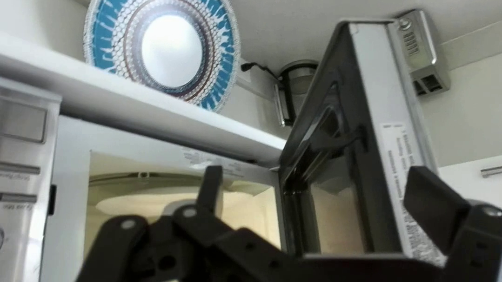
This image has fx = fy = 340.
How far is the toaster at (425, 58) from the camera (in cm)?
103.6
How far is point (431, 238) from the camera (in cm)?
13.6
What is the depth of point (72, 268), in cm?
27.8
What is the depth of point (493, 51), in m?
1.068
